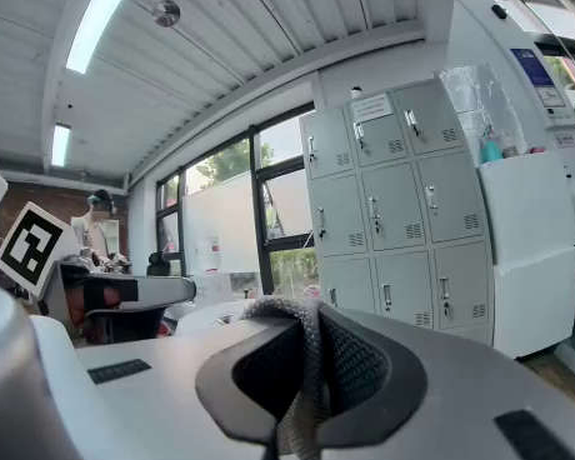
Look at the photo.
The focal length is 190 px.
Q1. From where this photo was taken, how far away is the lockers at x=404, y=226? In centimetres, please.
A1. 80.2 cm.

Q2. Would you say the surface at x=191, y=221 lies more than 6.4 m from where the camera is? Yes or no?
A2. No.

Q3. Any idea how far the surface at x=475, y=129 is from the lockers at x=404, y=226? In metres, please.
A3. 0.728 m.

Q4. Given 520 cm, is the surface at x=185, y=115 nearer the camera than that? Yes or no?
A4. Yes.

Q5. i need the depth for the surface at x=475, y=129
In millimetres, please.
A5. 640 mm.

